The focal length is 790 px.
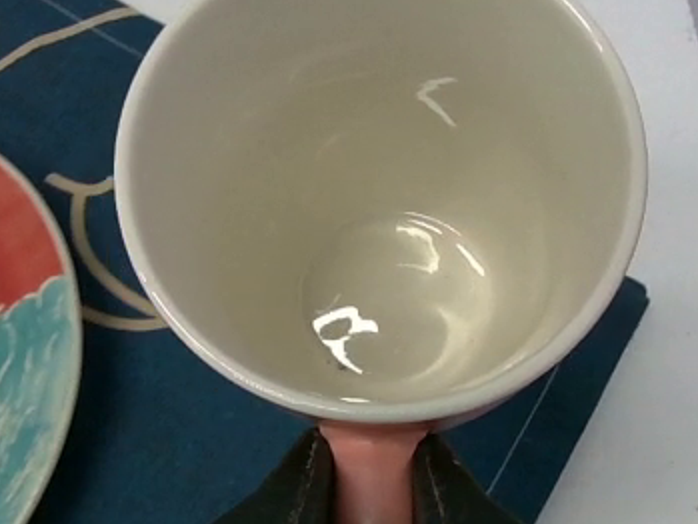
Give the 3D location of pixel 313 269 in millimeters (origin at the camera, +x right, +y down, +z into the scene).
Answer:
(-8, 2, 172)

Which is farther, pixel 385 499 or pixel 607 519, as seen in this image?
pixel 607 519

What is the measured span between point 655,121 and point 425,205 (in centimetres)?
20.1

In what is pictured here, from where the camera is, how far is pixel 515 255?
0.523ft

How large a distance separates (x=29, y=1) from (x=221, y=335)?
28.6 centimetres

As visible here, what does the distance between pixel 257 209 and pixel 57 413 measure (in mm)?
142

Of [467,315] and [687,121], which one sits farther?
[687,121]

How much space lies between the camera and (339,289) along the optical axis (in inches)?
6.80

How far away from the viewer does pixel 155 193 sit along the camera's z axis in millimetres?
127

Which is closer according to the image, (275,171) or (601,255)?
(601,255)

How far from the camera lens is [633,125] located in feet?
0.40

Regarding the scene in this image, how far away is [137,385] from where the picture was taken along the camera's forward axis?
11.24 inches

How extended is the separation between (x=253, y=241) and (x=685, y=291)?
0.21 meters

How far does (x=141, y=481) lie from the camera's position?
27.1 centimetres

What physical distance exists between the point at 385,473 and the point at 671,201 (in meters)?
0.24

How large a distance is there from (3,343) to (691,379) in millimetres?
250

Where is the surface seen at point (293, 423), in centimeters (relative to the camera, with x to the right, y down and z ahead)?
(-2.0, 5.8, 27.9)

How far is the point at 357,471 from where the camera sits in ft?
0.41

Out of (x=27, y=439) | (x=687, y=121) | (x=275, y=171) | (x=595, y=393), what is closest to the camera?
(x=275, y=171)

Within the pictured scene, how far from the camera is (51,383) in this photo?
0.870 feet

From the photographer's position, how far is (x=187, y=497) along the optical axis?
26.9 cm

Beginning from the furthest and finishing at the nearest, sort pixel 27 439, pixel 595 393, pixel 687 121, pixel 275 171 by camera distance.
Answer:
pixel 687 121, pixel 595 393, pixel 27 439, pixel 275 171

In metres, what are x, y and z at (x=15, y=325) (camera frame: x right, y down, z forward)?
(-0.118, 0.023, 0.281)
